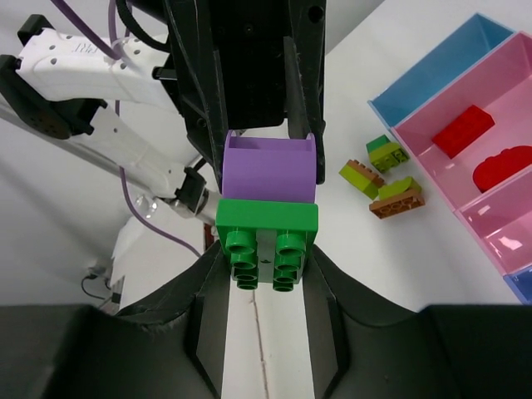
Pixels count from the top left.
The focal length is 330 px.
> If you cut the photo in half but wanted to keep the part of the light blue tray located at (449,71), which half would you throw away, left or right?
left
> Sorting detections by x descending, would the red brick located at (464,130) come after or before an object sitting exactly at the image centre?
before
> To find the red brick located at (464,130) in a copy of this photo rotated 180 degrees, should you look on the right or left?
left
